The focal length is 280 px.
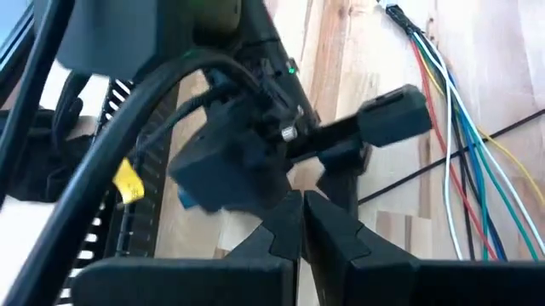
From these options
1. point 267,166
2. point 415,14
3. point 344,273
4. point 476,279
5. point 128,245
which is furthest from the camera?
point 415,14

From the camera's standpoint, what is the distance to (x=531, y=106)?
255 millimetres

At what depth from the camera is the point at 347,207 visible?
189 millimetres

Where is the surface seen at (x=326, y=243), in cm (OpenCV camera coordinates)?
(1.4, 2.3, 7.2)

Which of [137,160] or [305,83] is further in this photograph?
[305,83]

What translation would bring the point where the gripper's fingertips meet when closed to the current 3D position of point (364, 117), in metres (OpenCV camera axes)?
(0.040, -0.040, 0.043)

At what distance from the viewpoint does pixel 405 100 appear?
14.3 cm

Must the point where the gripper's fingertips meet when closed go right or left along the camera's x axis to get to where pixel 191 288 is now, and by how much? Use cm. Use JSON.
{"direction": "left", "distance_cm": 2.1}

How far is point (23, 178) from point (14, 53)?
7.53 inches

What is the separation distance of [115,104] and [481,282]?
0.313m

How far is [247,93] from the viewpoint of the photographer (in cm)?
14.1

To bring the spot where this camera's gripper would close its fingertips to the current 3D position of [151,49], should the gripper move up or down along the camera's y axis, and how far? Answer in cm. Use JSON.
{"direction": "up", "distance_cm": 5.8}

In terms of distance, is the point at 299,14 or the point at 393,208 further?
the point at 299,14

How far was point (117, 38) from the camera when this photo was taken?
4.03 inches

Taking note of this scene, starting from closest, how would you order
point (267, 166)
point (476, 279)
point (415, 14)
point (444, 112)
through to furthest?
point (476, 279) < point (267, 166) < point (444, 112) < point (415, 14)

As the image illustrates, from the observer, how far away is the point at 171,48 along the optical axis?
103 mm

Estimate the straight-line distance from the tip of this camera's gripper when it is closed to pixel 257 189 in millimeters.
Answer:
36

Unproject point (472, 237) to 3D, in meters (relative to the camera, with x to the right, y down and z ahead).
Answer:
(0.159, 0.066, 0.219)

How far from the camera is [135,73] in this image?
0.104m

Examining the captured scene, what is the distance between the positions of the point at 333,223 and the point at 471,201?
8.52 inches

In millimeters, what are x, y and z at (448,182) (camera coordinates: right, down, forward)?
(151, 24, 237)

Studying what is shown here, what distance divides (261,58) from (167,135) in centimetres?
16.2

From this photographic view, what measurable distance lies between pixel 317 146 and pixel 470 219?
0.500ft

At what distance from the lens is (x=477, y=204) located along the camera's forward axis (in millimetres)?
228

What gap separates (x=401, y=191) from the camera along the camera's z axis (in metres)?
0.241

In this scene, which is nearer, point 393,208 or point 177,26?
point 177,26

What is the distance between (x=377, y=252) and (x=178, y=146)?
26.1 centimetres
